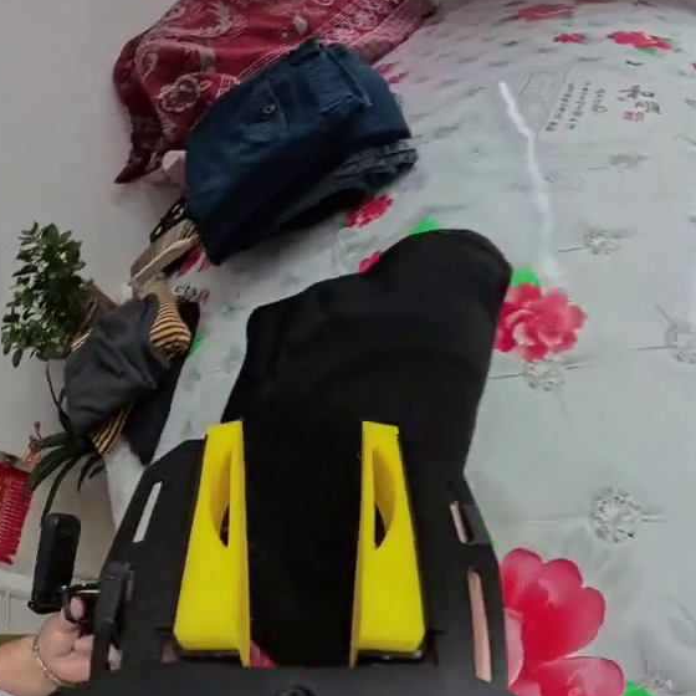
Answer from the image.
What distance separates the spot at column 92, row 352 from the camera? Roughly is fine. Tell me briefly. The range from the camera to the spot at column 92, row 352 is 22 in.
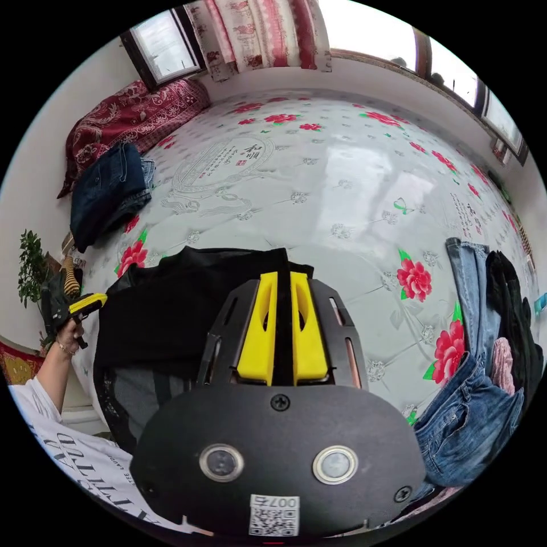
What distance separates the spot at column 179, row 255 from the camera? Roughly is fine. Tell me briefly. The range from the camera to the spot at column 179, row 255 is 11 in.
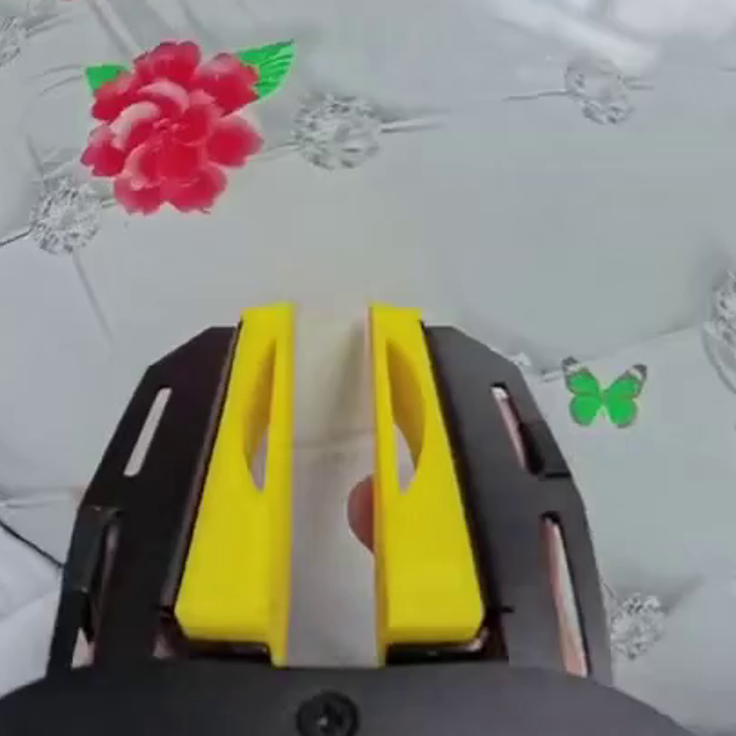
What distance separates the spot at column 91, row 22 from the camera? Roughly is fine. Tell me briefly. The range from the camera to the spot at column 91, row 22 is 6 in.
